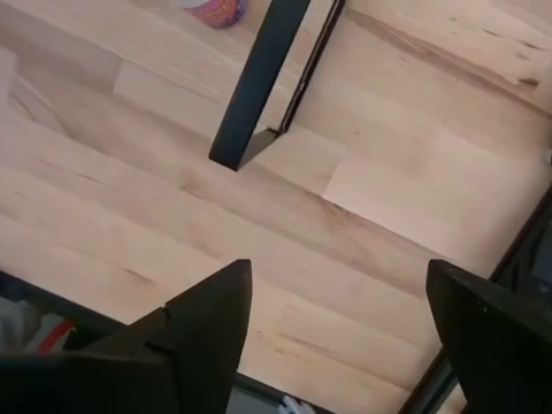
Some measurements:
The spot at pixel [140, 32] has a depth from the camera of 0.299 m.
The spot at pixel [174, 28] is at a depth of 0.294 m.
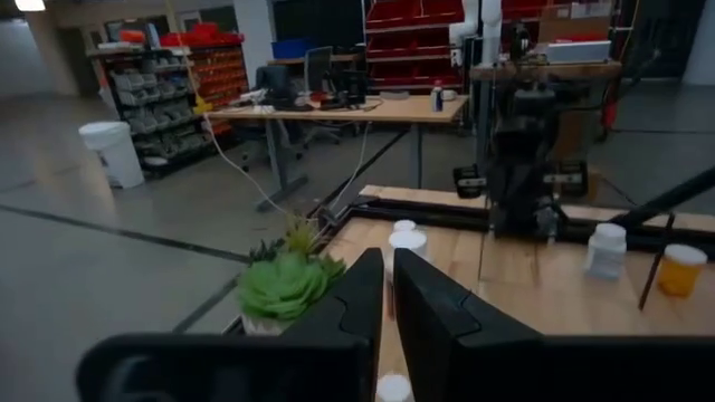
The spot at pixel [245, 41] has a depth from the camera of 4.867 m.
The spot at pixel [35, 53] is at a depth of 5.279 m.
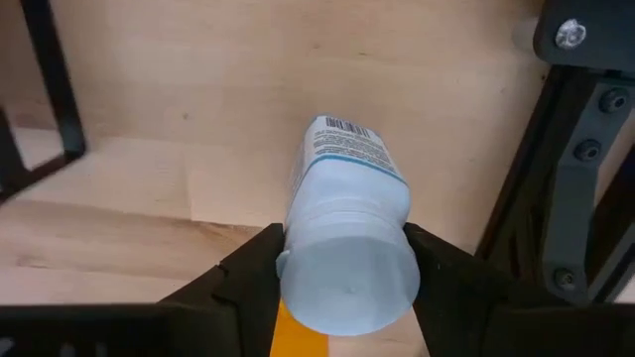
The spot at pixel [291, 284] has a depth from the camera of 0.087 m.
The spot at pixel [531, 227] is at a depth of 0.143 m.
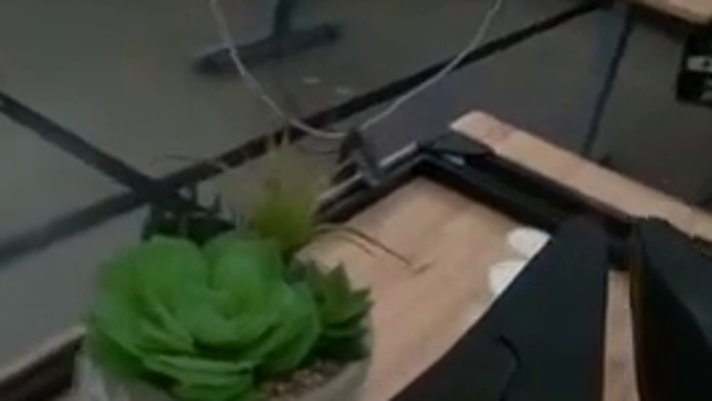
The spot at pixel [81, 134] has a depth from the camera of 2.498 m.
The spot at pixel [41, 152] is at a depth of 2.383 m.
